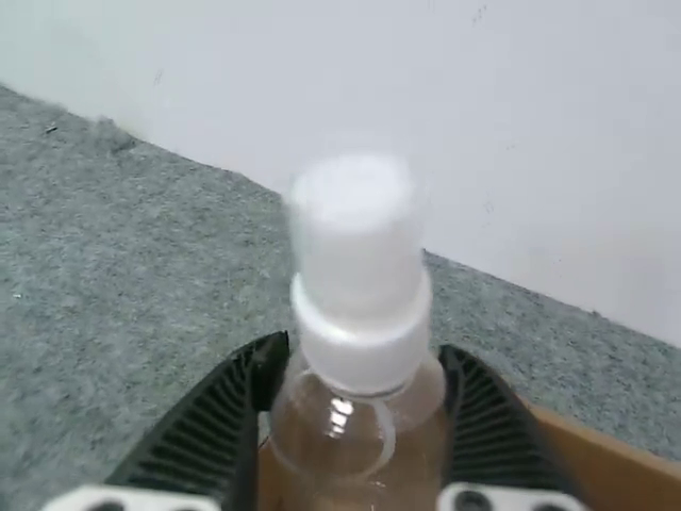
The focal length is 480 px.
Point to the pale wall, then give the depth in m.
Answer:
(479,106), 0.227 m

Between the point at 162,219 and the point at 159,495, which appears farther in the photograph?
the point at 162,219

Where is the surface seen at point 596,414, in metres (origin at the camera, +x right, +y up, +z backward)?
(0.101, -0.065, -0.198)

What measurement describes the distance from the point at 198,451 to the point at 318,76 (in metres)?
0.219

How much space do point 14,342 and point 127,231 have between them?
0.073 m

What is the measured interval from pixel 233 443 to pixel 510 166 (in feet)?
0.647

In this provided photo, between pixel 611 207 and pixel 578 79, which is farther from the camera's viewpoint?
pixel 611 207

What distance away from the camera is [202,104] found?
309mm

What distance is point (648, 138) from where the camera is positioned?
20.2 cm

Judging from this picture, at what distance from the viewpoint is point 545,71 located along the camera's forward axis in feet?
0.673

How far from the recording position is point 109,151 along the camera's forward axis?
28.9 centimetres

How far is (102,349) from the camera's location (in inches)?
7.64

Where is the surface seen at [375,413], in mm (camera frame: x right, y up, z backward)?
(5, -32, -96)

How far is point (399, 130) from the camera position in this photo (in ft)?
0.834

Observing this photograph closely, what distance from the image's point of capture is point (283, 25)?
0.818ft

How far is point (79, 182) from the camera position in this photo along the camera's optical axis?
26.7 centimetres

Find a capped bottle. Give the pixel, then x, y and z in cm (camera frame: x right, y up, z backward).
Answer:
[356, 421], at (0.1, -3.3, -9.7)

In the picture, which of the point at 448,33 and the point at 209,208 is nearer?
the point at 448,33

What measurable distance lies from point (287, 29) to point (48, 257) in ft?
0.534
